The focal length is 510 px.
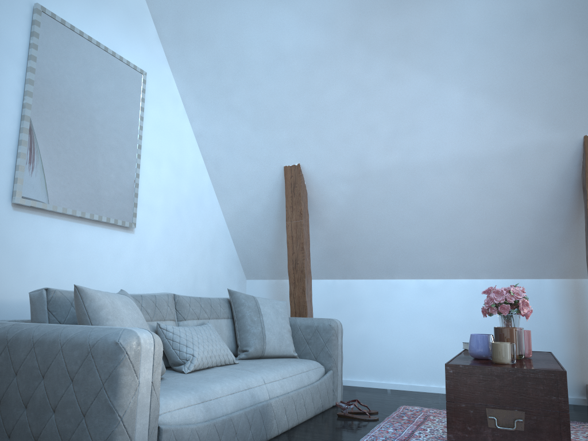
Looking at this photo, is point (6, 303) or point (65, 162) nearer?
point (6, 303)

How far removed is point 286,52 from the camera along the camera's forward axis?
3781mm

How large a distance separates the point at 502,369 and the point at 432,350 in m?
2.52

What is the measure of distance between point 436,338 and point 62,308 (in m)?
3.12

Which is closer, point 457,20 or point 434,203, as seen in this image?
point 457,20

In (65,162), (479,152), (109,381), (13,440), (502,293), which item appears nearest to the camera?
(109,381)

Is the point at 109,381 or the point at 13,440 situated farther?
the point at 13,440

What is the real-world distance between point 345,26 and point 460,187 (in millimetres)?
1476

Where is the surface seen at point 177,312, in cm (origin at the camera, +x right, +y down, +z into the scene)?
(-71, 56, 311)

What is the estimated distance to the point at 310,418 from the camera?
3.23 metres

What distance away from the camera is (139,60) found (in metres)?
3.82

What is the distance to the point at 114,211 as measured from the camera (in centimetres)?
346

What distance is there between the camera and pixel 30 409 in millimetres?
1803

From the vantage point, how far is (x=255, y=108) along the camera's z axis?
13.5ft

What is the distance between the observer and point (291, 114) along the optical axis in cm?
403

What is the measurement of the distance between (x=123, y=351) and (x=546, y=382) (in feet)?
4.95

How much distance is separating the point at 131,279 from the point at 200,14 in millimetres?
2036

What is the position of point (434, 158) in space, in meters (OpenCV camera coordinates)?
(1.07, -0.47, 3.85)

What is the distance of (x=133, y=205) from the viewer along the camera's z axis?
363 centimetres

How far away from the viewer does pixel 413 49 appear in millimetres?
3488

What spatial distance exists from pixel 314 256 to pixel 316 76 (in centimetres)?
169

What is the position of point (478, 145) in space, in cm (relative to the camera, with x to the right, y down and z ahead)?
(134, -54, 369)

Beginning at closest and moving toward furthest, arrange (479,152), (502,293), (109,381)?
(109,381) → (502,293) → (479,152)
